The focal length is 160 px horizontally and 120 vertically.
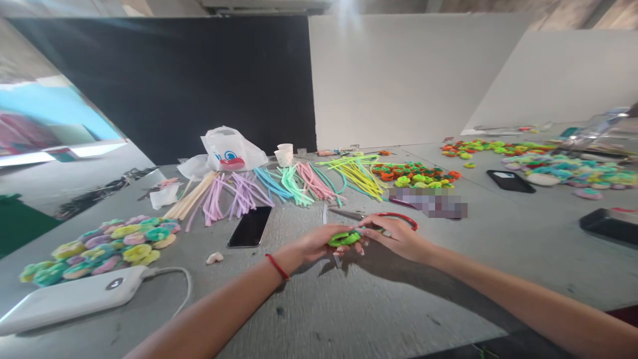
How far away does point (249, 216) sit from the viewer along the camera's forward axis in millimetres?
415

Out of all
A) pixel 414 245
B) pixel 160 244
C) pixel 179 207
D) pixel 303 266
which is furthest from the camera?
pixel 179 207

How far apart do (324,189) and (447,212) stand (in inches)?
13.10

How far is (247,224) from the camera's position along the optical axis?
39.0 centimetres

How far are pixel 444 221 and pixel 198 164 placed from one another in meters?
0.938

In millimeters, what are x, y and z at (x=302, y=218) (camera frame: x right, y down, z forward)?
(-38, 133, 407)

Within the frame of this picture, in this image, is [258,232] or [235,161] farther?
[235,161]

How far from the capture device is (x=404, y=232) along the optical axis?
25.5 cm

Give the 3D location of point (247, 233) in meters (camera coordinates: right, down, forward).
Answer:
(-0.161, 0.163, 0.361)

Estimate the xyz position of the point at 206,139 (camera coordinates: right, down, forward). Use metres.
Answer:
(-0.423, -0.204, 0.598)

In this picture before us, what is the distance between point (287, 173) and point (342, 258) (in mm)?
415

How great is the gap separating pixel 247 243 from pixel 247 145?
0.523m

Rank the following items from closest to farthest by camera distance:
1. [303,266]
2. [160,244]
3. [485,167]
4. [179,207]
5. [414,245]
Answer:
[414,245], [303,266], [160,244], [179,207], [485,167]

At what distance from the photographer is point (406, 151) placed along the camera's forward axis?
80.8 cm

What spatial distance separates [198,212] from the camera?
45.3 cm

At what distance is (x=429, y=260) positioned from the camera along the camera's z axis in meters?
0.236

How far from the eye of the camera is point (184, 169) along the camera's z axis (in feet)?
2.307

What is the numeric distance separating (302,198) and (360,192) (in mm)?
185

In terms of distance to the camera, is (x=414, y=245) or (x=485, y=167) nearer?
(x=414, y=245)

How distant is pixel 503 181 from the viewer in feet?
1.710

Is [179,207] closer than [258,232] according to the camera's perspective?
No

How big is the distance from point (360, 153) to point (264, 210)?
0.572 metres

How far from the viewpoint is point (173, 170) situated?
0.717 meters
